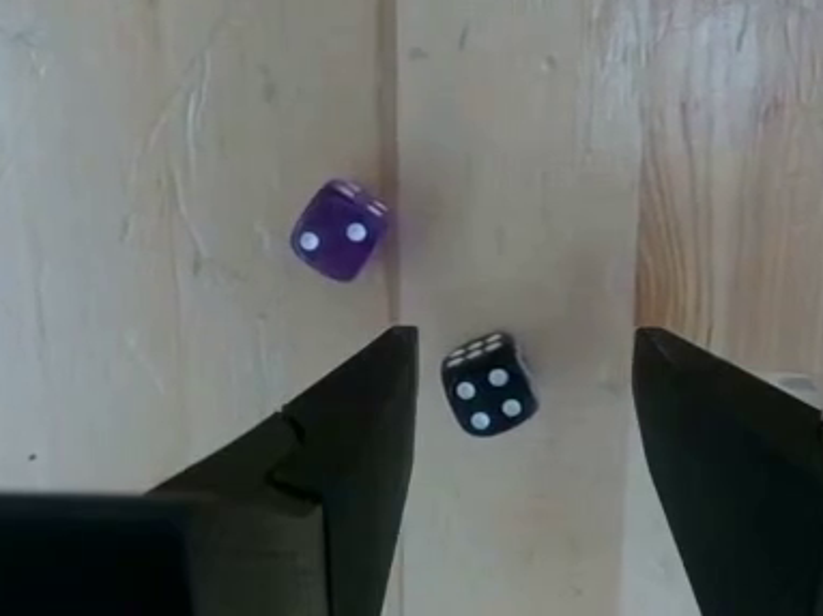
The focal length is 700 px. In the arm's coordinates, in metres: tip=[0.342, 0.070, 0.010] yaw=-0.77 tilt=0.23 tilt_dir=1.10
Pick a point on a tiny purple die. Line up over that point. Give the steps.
Tiny purple die: pixel (342, 232)
Where the gripper would land: (527, 318)
Gap right in the picture ≈ -0.031 m
Gap up in the picture ≈ 0.017 m
Picture right, in the arm's axes = (cos(yaw), sin(yaw)) = (cos(-0.77), sin(-0.77)) = (0.718, -0.696)
Picture up, in the arm's axes = (-sin(yaw), cos(yaw)) = (0.696, 0.718)
Move = gap right × picture right + gap up × picture up = -0.031 × (0.718, -0.696) + 0.017 × (0.696, 0.718) = (-0.010, 0.034) m
Target = tip + move = (0.342, 0.070) + (-0.010, 0.034) = (0.332, 0.104) m
Length of the move = √((-0.010)² + 0.034²) = 0.035 m
Lined up before moving (within 0.02 m)? 0.035 ≥ 0.02, so no
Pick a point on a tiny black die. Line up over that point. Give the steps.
Tiny black die: pixel (488, 383)
Where the gripper would land: (527, 318)
Gap right in the picture ≈ -0.007 m
Gap up in the picture ≈ -0.009 m
Picture right, in the arm's axes = (cos(yaw), sin(yaw)) = (cos(-0.77), sin(-0.77)) = (0.718, -0.696)
Picture up, in the arm's axes = (-sin(yaw), cos(yaw)) = (0.696, 0.718)
Move = gap right × picture right + gap up × picture up = -0.007 × (0.718, -0.696) + (-0.009) × (0.696, 0.718) = (-0.011, -0.002) m
Target = tip + move = (0.342, 0.070) + (-0.011, -0.002) = (0.331, 0.068) m
Length of the move = √((-0.011)² + (-0.002)²) = 0.011 m
Lined up before moving (within 0.02 m)? 0.011 < 0.02, so yes
